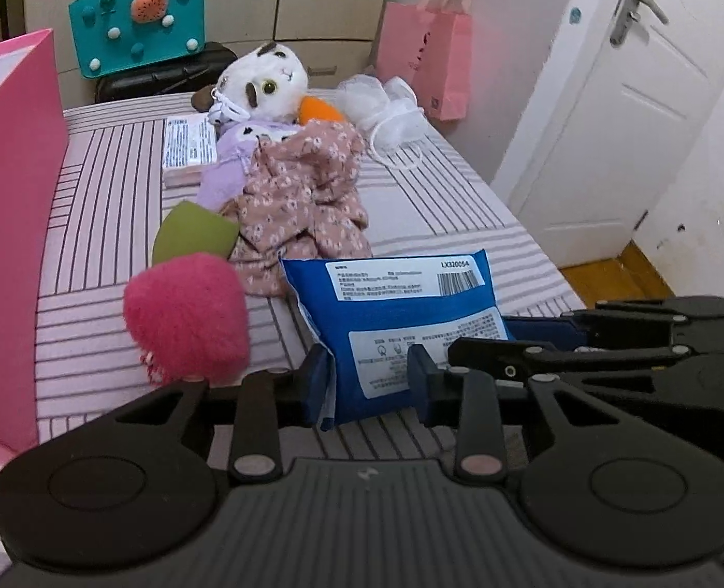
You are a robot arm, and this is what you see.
(1) Depth-wise, which is further back, the spot at pixel (624, 330) or the spot at pixel (112, 267)?
Solution: Comparing the spot at pixel (624, 330) with the spot at pixel (112, 267), the object at greater depth is the spot at pixel (112, 267).
(2) Can you estimate how far the spot at pixel (334, 82) is from the spot at pixel (350, 54) in cm?
Solution: The distance of the spot at pixel (350, 54) from the spot at pixel (334, 82) is about 10.9 cm.
(3) distance the spot at pixel (380, 192) and the spot at pixel (112, 267)
Report lengths in cm.
Solution: A straight line from the spot at pixel (380, 192) to the spot at pixel (112, 267) would be 19.7 cm long.
(4) Could you check which is nearer to the camera, the spot at pixel (533, 272) or the spot at pixel (692, 341)?
Solution: In the depth comparison of the spot at pixel (533, 272) and the spot at pixel (692, 341), the closer one is the spot at pixel (692, 341).
